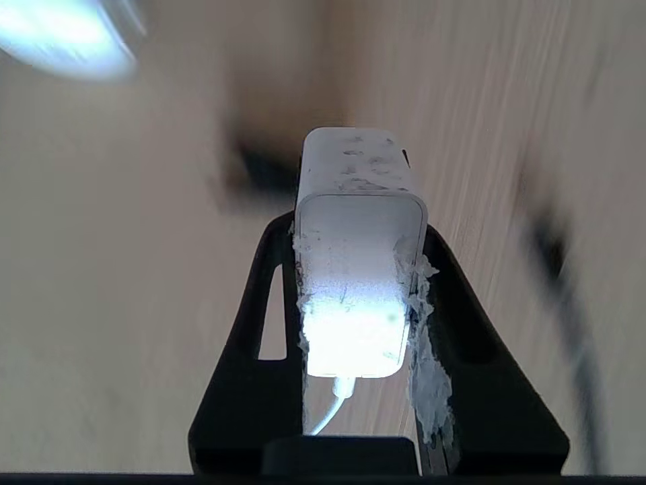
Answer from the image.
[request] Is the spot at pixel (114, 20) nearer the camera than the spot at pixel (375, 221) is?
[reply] no
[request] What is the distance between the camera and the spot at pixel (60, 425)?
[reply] about 21.2 cm
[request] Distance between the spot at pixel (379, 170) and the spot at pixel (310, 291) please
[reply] about 3.4 cm
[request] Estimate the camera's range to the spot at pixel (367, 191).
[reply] about 9.7 cm
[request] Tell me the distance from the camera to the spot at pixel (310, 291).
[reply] about 10.4 cm
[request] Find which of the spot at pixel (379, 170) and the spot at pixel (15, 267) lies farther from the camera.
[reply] the spot at pixel (15, 267)
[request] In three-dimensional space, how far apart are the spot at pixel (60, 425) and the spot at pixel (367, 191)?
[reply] about 21.0 cm
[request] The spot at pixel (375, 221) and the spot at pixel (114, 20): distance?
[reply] about 17.8 cm
